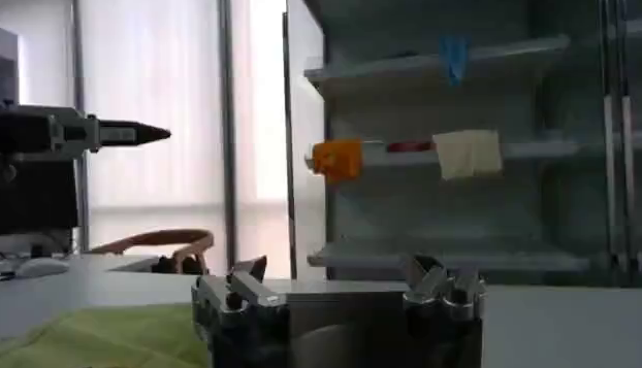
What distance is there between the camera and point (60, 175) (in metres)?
1.17

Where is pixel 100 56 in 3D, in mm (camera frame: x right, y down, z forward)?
(-1541, -893, 2418)

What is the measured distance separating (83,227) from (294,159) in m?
2.06

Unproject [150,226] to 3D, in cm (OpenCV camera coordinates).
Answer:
(-113.1, 28.1, 227.2)

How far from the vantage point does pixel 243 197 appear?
2050 mm

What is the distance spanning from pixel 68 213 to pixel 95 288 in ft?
2.01

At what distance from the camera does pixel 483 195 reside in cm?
143.3

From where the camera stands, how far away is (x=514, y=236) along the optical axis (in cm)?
139.4

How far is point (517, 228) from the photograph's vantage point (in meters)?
1.39

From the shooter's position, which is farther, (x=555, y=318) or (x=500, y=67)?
(x=500, y=67)

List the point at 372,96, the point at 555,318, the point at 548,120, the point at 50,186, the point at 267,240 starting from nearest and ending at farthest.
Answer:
the point at 555,318
the point at 50,186
the point at 548,120
the point at 372,96
the point at 267,240

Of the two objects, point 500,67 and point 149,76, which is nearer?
point 500,67

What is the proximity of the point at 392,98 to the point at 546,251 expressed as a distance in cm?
87.7

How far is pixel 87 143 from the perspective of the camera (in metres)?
0.27

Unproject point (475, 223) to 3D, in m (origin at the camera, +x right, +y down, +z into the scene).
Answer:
(0.659, 0.167, 1.441)

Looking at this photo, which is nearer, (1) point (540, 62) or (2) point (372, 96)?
(1) point (540, 62)

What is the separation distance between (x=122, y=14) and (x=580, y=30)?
261.1 cm

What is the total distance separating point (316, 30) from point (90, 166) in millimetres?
1913

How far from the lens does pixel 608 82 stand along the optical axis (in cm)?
91.1

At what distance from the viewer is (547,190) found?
4.377 ft

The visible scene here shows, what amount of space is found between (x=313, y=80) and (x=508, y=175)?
89.3 centimetres

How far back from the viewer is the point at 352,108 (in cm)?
164.2

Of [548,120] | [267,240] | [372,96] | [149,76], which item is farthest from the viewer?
[149,76]
